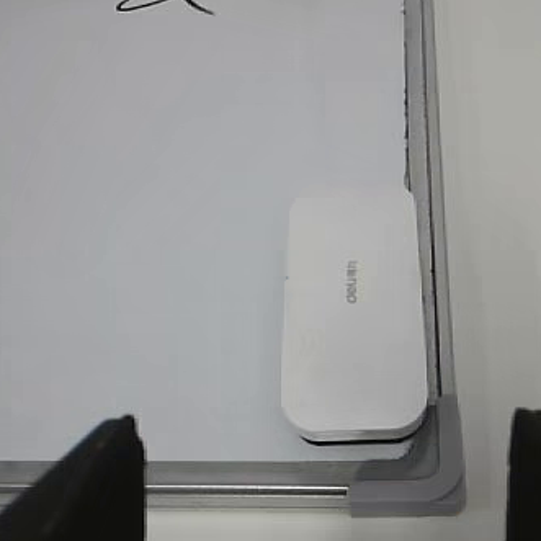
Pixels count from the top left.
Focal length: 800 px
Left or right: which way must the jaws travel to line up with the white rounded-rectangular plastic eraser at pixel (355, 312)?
Right.

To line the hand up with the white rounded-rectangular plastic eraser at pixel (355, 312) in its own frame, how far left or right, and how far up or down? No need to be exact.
0.02 metres right; 0.08 metres down.

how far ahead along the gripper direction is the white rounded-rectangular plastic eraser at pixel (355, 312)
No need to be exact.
Around 0.23 metres.

